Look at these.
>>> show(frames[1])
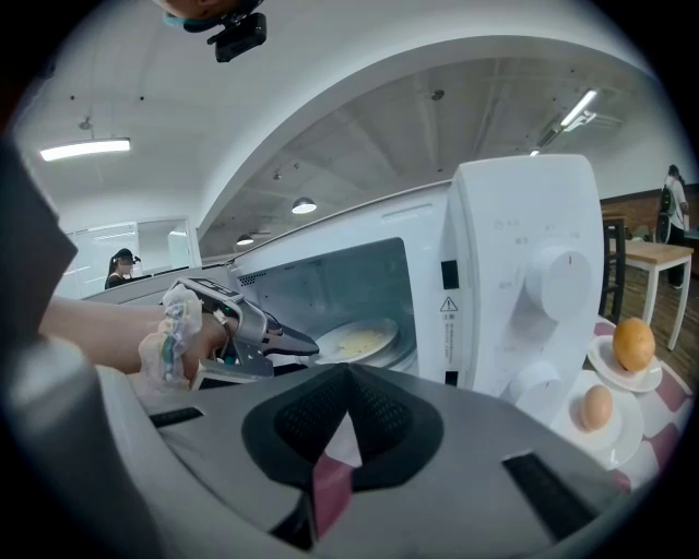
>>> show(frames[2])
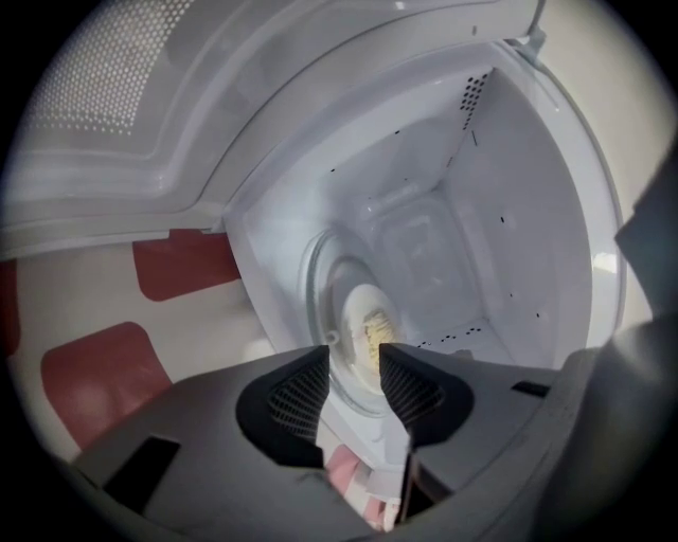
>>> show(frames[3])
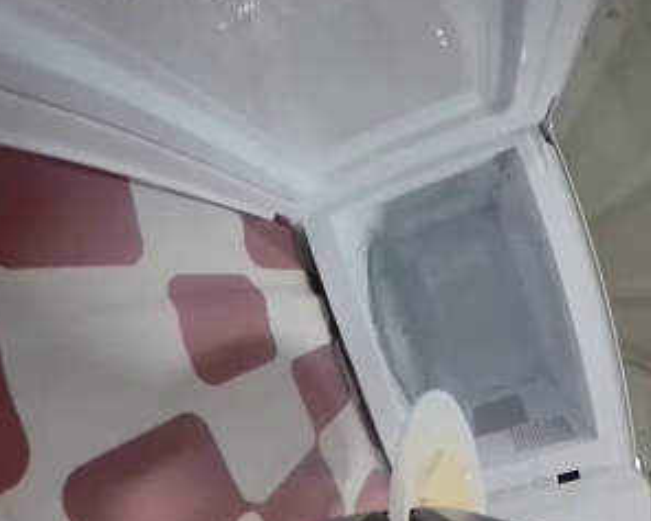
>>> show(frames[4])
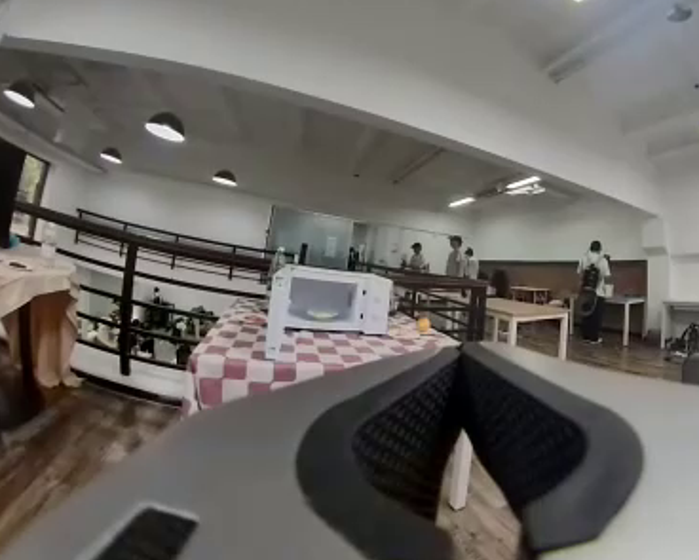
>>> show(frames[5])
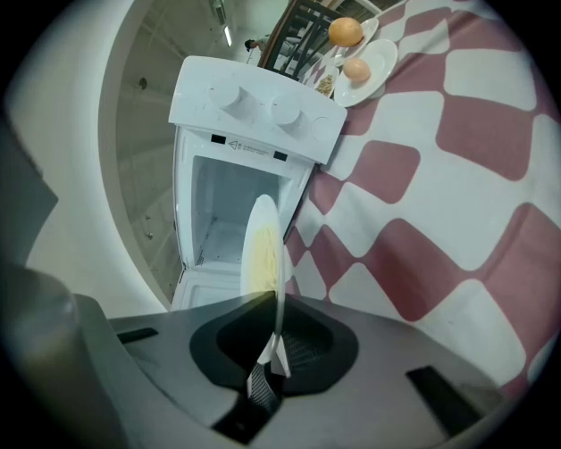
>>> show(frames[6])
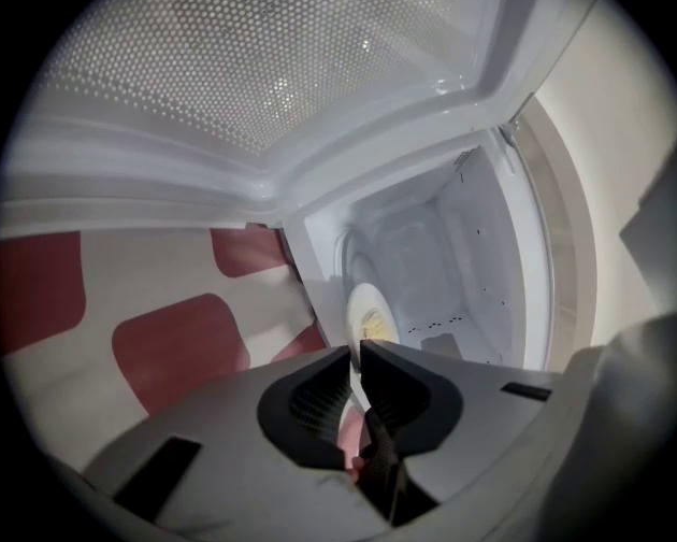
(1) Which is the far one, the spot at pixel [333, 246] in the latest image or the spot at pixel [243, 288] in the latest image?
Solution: spot at pixel [333, 246] in the latest image
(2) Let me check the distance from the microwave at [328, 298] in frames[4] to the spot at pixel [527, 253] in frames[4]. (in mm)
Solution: 5699
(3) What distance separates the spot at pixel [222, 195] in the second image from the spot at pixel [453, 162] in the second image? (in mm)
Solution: 220
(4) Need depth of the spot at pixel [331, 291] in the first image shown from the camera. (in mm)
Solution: 487
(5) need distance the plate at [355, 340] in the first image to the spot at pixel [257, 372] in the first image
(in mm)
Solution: 196
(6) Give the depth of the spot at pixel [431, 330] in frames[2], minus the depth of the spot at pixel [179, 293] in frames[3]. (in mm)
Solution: 124
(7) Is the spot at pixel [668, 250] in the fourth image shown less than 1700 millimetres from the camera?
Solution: No.
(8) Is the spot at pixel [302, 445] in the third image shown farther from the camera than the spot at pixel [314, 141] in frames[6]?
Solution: Yes.
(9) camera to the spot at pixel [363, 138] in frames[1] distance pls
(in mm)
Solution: 2489
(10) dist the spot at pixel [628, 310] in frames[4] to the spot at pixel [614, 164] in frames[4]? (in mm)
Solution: 2529
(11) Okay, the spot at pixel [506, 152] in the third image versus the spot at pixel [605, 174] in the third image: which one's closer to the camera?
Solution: spot at pixel [506, 152] in the third image
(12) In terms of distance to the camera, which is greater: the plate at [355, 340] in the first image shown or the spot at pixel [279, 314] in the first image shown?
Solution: spot at pixel [279, 314] in the first image shown
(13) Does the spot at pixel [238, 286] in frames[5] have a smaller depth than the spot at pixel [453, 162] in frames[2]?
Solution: No.
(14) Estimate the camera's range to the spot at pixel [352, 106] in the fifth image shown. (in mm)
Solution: 161
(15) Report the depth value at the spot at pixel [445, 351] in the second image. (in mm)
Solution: 247
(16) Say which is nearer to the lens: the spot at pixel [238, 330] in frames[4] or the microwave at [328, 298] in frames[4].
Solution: spot at pixel [238, 330] in frames[4]
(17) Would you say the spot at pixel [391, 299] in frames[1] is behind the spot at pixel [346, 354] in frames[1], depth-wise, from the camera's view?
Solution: Yes.
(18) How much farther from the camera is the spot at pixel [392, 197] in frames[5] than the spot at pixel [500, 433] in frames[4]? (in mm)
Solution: 27
